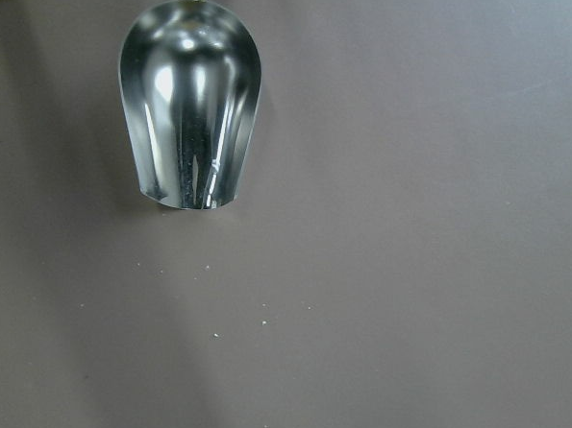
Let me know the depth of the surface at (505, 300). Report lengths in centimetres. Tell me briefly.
From the lens, the surface at (505, 300) is about 37.5 centimetres away.
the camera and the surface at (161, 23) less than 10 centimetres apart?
no
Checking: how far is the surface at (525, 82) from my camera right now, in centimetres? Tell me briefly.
The surface at (525, 82) has a depth from the camera of 36.2 centimetres.
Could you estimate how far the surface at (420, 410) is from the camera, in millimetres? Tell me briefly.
Along the camera's viewing axis, the surface at (420, 410) is 377 millimetres out.
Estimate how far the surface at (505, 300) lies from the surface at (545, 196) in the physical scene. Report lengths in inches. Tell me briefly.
The distance separating the surface at (545, 196) and the surface at (505, 300) is roughly 3.7 inches.
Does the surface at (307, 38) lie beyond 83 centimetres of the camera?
no
